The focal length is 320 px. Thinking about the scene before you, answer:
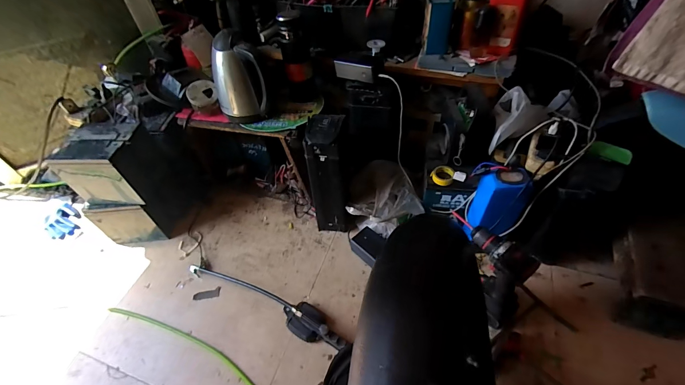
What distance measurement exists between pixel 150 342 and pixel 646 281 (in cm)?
115.4

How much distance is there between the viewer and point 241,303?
0.868 m

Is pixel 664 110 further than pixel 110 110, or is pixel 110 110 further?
pixel 110 110

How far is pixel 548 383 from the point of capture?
0.707 m

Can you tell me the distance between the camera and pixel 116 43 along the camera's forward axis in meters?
1.168

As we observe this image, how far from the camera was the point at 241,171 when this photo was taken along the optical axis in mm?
1138

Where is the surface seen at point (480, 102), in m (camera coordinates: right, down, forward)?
(0.324, -0.211, 0.759)

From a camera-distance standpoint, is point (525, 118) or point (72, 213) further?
point (72, 213)

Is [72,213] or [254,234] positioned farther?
[72,213]

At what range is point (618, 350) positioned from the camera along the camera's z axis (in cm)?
73.4

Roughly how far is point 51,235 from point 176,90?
0.628 m

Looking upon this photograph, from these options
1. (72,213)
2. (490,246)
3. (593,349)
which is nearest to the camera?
(490,246)

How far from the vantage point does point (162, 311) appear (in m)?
0.872

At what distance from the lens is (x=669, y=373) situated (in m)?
0.697

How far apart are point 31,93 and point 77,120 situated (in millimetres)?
378

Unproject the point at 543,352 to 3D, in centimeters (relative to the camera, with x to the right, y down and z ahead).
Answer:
(45.7, 36.2, 73.6)

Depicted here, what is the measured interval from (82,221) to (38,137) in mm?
446

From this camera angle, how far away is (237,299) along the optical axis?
2.882ft

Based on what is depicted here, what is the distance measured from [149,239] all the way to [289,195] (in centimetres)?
46.0

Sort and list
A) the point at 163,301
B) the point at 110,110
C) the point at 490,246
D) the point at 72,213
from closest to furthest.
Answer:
the point at 490,246 → the point at 163,301 → the point at 110,110 → the point at 72,213

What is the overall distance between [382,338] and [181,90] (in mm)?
978

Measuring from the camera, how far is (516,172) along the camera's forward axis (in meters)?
0.756

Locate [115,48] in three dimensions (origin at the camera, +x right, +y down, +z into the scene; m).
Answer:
(-0.819, -0.518, 1.170)
